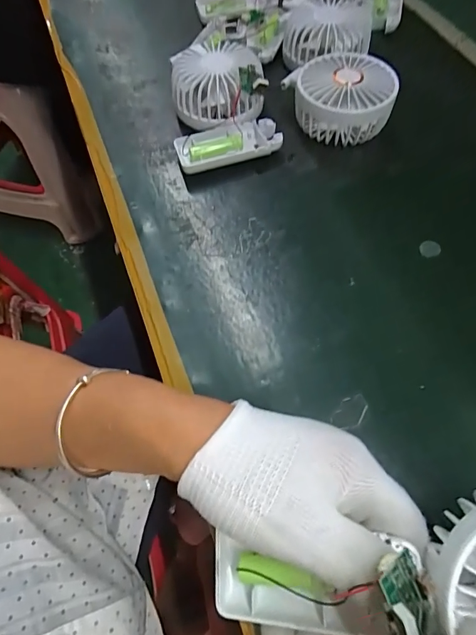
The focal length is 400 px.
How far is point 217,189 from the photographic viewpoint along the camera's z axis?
0.362 meters

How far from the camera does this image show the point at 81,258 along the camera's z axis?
1204mm

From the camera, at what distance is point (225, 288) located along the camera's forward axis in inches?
12.15

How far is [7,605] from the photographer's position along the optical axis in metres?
0.240

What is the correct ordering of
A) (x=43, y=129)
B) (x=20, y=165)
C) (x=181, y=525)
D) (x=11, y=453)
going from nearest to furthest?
(x=11, y=453), (x=181, y=525), (x=43, y=129), (x=20, y=165)

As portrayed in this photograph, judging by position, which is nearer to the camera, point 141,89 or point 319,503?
point 319,503

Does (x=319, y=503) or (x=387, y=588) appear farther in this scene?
(x=319, y=503)

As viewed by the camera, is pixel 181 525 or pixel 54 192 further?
pixel 54 192

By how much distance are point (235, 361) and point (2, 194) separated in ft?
3.507

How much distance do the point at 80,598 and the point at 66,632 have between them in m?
0.018

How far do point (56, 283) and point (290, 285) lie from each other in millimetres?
949

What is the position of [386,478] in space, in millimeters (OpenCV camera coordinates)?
(70, 76, 190)

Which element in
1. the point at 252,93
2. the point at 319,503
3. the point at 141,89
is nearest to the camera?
the point at 319,503

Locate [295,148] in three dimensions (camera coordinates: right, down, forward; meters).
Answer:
(0.054, -0.160, 0.380)

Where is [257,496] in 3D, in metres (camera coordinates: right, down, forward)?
(0.008, 0.075, 0.168)

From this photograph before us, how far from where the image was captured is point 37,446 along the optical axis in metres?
0.256

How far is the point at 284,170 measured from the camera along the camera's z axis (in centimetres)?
36.9

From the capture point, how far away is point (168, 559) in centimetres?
65.0

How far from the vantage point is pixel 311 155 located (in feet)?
1.240

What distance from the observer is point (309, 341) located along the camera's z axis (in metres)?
0.287

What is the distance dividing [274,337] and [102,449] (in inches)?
5.26

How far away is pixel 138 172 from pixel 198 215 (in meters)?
0.083

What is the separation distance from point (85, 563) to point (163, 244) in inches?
9.62
